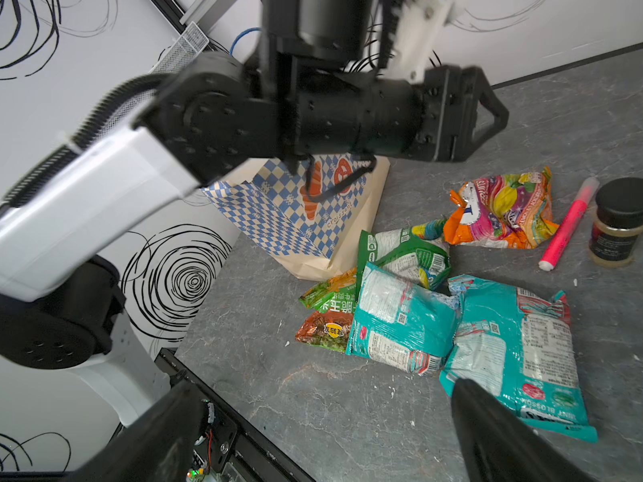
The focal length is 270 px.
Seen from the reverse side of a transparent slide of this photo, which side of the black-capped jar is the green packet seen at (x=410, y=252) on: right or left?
right

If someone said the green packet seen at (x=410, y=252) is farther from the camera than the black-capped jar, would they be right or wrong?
right

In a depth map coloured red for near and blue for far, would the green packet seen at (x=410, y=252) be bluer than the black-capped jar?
yes

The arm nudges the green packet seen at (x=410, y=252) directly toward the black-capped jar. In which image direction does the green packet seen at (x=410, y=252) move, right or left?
right

